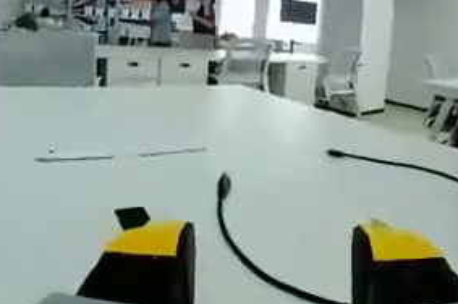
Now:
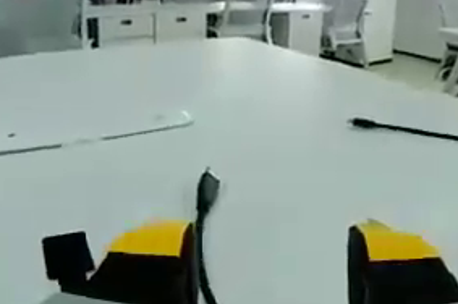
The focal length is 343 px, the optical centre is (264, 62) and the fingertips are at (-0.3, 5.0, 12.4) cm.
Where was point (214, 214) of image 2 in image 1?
[226, 208]
